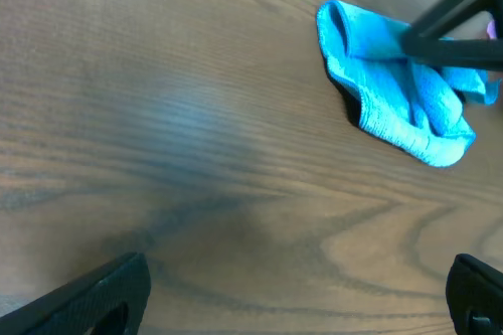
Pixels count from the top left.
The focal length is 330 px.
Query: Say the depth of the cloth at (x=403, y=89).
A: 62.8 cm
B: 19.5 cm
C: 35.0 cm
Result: C
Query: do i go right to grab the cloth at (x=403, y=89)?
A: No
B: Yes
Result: B
